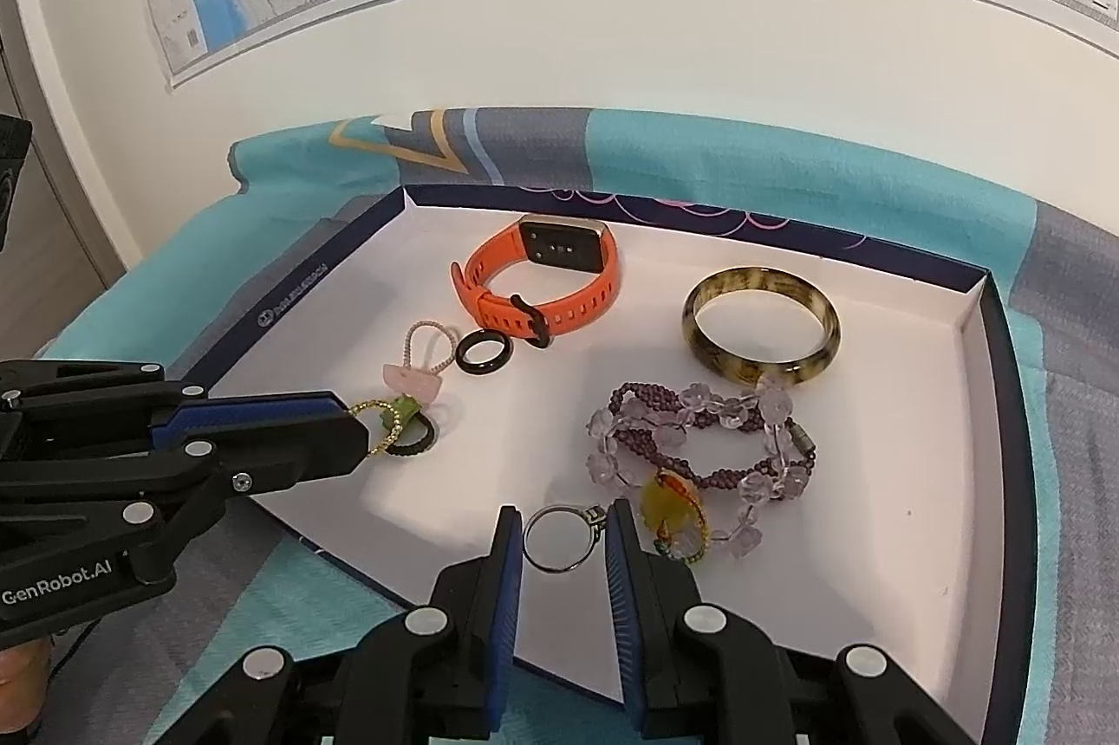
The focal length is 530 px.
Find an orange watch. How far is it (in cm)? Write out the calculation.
Location: (548, 239)
Opposite edges: (477, 321), (611, 234)
Apparent size = √((611 − 477)² + (321 − 234)²) = 160 px
Actual size ≈ 6.7 cm
Distance from the camera = focal length × actual size / apparent size = 530 × 6.7 / 160 = 22.2 cm
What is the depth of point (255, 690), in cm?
5.7
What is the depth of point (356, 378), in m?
0.210
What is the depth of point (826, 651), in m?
0.114
